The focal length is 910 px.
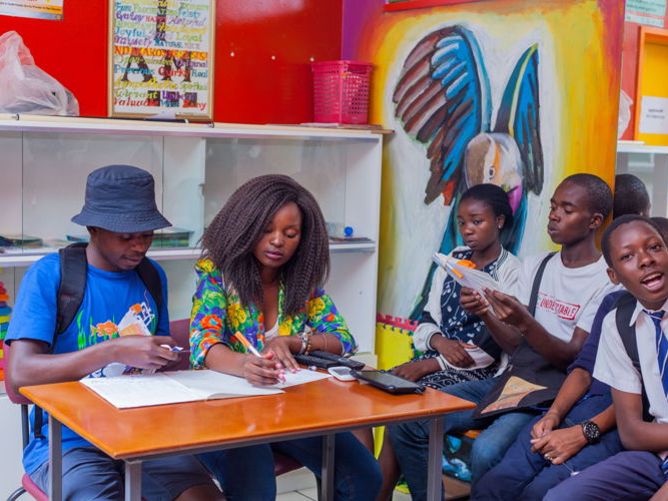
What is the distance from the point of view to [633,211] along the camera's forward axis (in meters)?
3.82

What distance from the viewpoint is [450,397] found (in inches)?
104

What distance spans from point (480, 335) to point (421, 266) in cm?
85

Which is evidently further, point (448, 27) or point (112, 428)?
point (448, 27)

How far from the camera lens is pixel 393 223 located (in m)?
4.85

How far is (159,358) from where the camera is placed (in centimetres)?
257

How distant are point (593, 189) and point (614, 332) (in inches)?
33.7

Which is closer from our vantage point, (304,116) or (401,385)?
(401,385)

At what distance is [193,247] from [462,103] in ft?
4.79

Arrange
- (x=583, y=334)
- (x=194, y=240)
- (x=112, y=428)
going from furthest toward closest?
(x=194, y=240) > (x=583, y=334) > (x=112, y=428)

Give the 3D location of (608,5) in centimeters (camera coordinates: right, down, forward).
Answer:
(113, -101, 379)

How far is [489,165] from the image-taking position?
169 inches

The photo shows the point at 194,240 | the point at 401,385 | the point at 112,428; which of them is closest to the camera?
the point at 112,428

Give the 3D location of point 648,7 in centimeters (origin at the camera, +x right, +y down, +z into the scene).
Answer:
(129, -100, 378)

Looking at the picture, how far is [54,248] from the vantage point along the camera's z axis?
12.7 feet

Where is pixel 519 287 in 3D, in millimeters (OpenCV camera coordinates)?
(773, 153, 3825)

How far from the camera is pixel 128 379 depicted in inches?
103

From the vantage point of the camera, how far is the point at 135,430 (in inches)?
85.0

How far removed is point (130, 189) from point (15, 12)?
1.55m

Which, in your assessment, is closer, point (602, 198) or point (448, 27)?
point (602, 198)

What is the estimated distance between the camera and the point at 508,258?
4.01m

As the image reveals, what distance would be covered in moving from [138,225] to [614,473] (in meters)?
1.67

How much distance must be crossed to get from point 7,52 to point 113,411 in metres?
2.13
